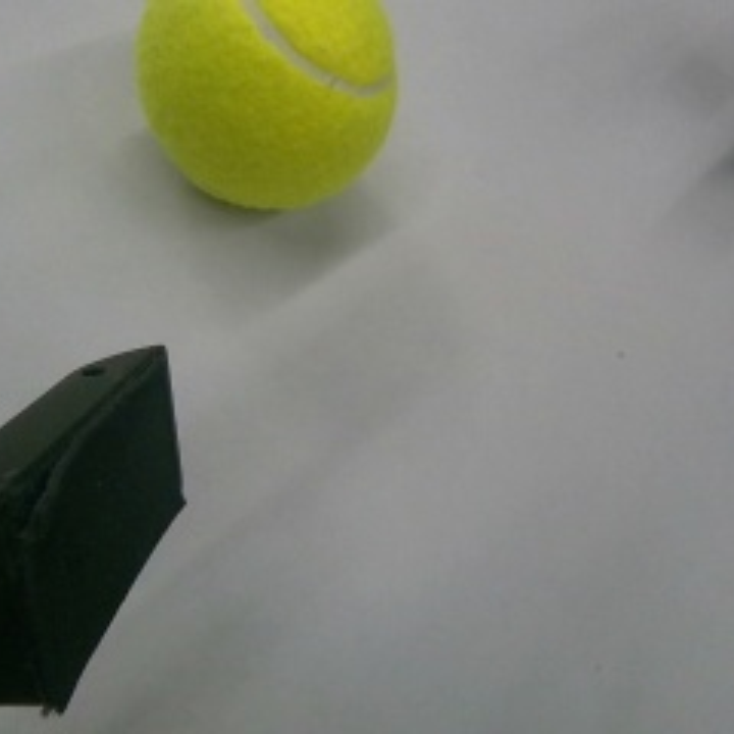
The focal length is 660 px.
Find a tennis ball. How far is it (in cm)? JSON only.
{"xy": [267, 71], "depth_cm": 14.5}
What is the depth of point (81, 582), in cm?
7.2
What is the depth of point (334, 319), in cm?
18.7
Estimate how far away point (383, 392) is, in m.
0.18
